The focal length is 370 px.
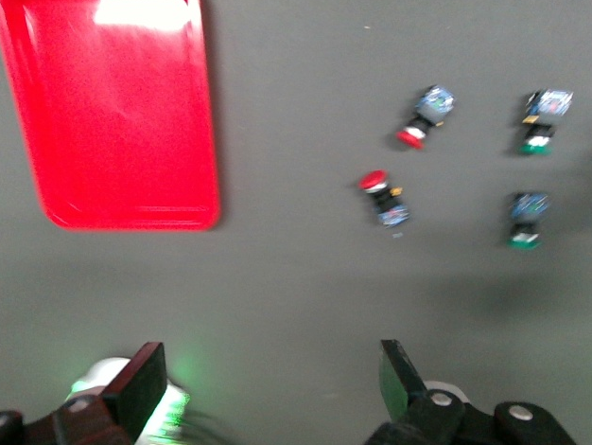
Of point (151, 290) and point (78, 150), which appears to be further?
point (151, 290)

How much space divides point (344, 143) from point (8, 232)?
55.1 cm

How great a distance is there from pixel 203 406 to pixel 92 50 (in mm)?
609

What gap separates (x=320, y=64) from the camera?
48.6cm

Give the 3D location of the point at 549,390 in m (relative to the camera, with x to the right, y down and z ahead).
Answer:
(0.435, 0.288, 0.618)

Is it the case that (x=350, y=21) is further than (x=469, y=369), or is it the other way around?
(x=469, y=369)

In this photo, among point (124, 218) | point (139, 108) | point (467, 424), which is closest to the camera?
point (467, 424)

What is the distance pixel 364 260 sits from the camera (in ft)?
1.86

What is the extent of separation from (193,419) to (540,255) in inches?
26.10

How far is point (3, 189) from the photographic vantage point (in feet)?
1.85

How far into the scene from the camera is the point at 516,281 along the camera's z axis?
56.3 cm

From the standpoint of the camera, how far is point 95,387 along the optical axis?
23.99 inches

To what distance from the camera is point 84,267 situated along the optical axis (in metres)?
0.60

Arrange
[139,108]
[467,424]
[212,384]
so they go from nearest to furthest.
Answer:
1. [467,424]
2. [139,108]
3. [212,384]

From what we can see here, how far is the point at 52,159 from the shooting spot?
53.6cm

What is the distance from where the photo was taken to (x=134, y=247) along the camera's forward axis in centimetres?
58.1

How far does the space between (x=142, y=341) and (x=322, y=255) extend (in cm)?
35.4

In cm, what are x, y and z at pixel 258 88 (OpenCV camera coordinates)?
(-5.1, -18.2, 49.9)

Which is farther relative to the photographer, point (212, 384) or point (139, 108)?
point (212, 384)

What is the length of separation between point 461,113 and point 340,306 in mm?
336

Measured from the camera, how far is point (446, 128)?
501mm

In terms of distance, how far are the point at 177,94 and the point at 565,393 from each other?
0.79 m

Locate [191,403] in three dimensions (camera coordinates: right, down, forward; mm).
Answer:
(-194, 335, 671)
